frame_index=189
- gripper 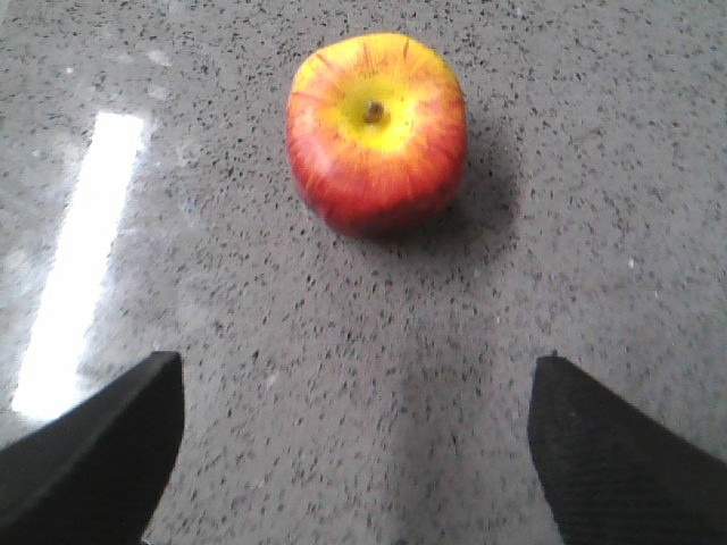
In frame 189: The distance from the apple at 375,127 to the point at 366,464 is 13.4 cm.
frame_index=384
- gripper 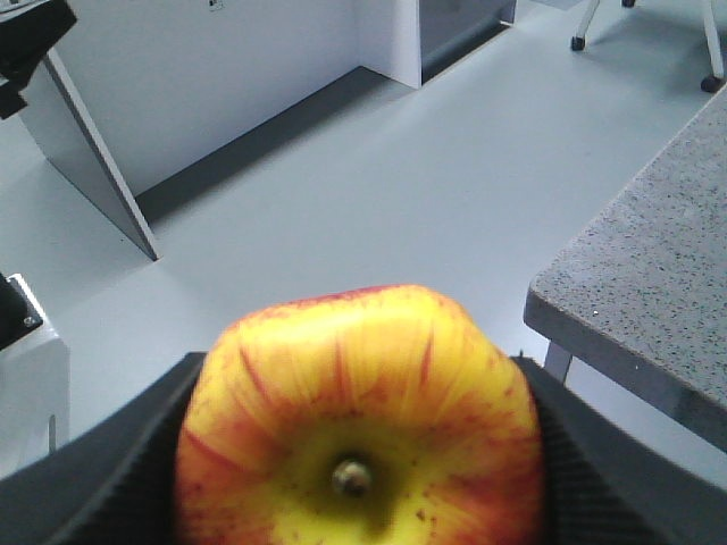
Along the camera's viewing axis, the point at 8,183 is 199.2 cm out.
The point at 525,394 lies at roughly 9.4 cm from the camera.
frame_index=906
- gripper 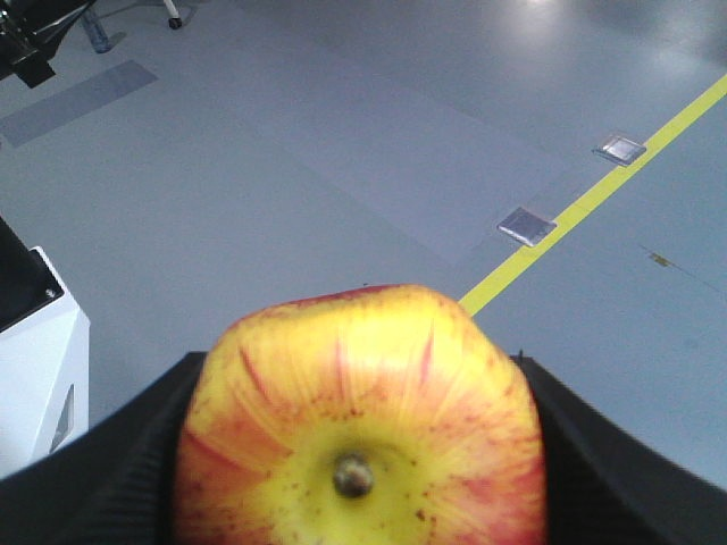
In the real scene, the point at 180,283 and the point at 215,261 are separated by 11.2 cm, point to point.
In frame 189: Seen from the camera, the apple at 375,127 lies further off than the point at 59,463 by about 11.4 cm.
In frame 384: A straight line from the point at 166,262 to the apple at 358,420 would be 166.4 cm long.
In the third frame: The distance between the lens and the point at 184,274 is 156.7 cm.
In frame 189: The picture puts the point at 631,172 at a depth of 25.4 cm.
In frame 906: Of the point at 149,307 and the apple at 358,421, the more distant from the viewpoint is the point at 149,307.
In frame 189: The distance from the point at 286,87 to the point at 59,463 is 20.9 cm.
